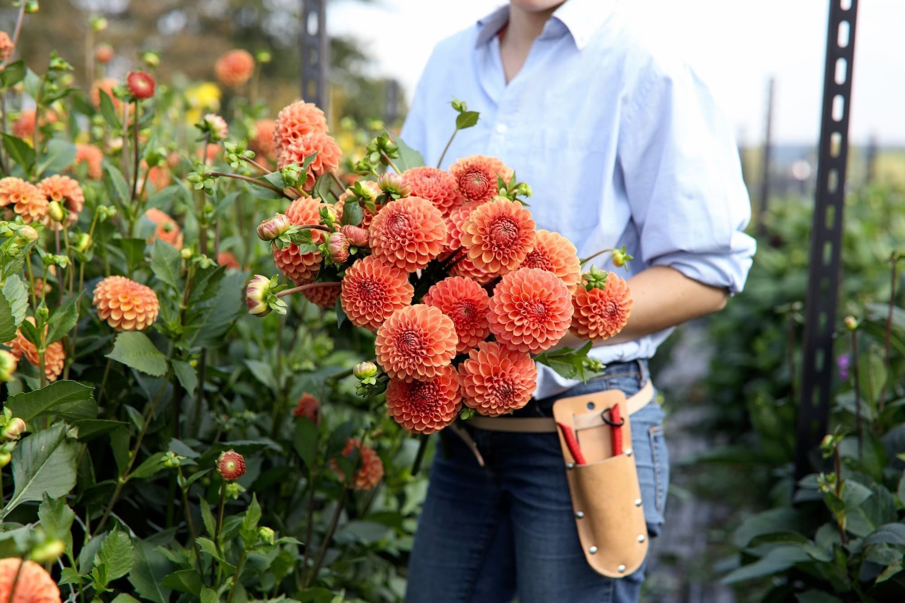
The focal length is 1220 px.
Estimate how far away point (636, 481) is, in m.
1.512
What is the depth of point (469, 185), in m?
1.328
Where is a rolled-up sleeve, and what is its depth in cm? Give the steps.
Location: (685, 179)
Opposite edges: (652, 64), (716, 286)
Size in the image = sqrt((716 - 652)^2 + (286 - 64)^2) = 231 px
Real size ≈ 28.0 cm
Distance from the camera = focal length * real size / size in the image = 1220 * 28.0 / 231 = 147.9 cm
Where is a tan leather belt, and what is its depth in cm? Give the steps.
Location: (551, 423)
Opposite edges: (468, 423), (652, 397)
Size in the image = sqrt((652 - 468)^2 + (423 - 397)^2) = 186 px
Real size ≈ 23.5 cm
Distance from the camera = focal length * real size / size in the image = 1220 * 23.5 / 186 = 154.1 cm
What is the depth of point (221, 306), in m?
1.485
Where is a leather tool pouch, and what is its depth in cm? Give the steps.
Location: (603, 483)
Opposite edges: (585, 395), (621, 576)
Size in the image = sqrt((621 - 585)^2 + (576 - 395)^2) = 185 px
Real size ≈ 22.8 cm
Distance from the camera = focal length * real size / size in the image = 1220 * 22.8 / 185 = 150.4 cm
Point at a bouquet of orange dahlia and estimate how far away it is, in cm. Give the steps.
Location: (433, 273)
Opposite edges: (268, 178), (593, 370)
Size in the image = sqrt((593 - 268)^2 + (370 - 178)^2) = 377 px
Real size ≈ 39.2 cm
Distance from the camera = focal length * real size / size in the image = 1220 * 39.2 / 377 = 126.9 cm
